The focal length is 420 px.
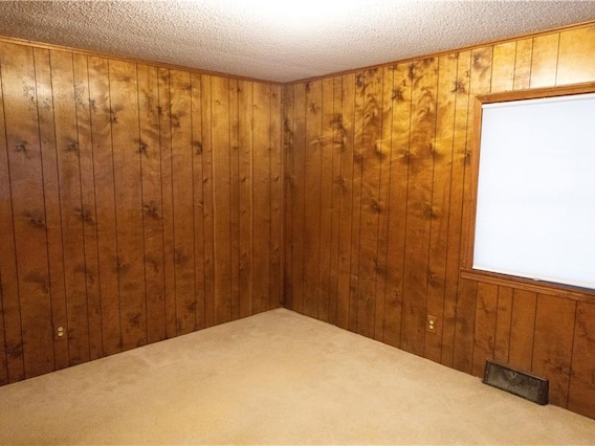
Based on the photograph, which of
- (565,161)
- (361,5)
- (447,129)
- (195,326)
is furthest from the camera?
(195,326)

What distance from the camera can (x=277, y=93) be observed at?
4294 millimetres

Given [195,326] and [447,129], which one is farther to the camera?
[195,326]

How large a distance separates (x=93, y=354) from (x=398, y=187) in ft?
9.05

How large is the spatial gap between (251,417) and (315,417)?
39cm

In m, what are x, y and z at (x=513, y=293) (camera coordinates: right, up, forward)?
(1.46, -0.48, 2.88)

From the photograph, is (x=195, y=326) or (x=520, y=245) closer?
(x=520, y=245)

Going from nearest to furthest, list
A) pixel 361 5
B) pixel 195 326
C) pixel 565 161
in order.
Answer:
pixel 361 5 < pixel 565 161 < pixel 195 326

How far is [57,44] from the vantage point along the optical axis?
288 centimetres

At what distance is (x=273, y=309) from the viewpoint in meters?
4.55

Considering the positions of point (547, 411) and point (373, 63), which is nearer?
point (547, 411)

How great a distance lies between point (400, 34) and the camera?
265 cm

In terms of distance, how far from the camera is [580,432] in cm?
246

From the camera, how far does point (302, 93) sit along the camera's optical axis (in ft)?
13.6

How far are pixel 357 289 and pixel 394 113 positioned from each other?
1567 millimetres

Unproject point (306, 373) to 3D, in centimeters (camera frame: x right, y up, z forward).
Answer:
(7, -111, 313)

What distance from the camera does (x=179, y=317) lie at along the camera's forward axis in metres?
3.78

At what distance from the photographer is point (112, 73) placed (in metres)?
3.19

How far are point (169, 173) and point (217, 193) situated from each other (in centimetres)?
52

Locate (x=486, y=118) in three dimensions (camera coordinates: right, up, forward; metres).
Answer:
(1.30, 0.72, 2.92)

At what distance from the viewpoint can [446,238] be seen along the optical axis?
10.4ft

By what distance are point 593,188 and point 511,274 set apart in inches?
28.6

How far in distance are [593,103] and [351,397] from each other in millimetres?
2315
